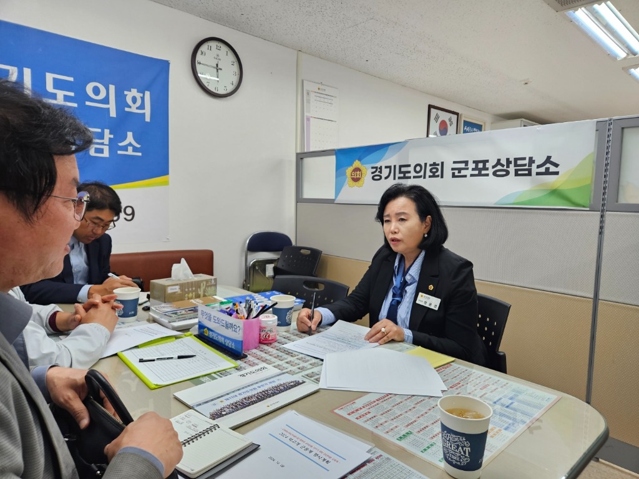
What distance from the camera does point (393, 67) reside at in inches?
163

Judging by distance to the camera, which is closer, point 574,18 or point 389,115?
point 574,18

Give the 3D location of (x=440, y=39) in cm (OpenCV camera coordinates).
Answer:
(105, -174, 341)

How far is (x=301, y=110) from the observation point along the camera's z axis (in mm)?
3822

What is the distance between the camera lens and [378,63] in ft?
13.3

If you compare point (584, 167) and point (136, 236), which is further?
point (136, 236)

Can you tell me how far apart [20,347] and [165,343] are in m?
0.50

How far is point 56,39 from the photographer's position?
8.07 ft

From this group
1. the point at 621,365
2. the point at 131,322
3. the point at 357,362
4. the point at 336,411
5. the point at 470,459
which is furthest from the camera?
the point at 621,365

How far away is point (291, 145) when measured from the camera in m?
3.81

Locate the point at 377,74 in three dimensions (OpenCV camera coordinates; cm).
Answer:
(64, -184, 439)

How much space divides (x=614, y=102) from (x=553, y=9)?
3.64 metres

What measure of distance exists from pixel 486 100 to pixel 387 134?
1.69 metres

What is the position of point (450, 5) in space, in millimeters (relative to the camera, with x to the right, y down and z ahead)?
(942, -1680, 2818)

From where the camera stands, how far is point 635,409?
186 cm

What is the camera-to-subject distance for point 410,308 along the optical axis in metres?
1.70

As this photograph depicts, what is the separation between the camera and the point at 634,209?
1.84 meters

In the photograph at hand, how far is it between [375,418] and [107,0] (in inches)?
121

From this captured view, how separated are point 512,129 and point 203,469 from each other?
2.30 meters

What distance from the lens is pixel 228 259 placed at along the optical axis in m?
3.46

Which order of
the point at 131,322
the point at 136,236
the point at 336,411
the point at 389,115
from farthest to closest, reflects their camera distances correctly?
the point at 389,115 → the point at 136,236 → the point at 131,322 → the point at 336,411

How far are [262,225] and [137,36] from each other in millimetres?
1749

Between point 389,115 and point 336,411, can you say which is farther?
point 389,115
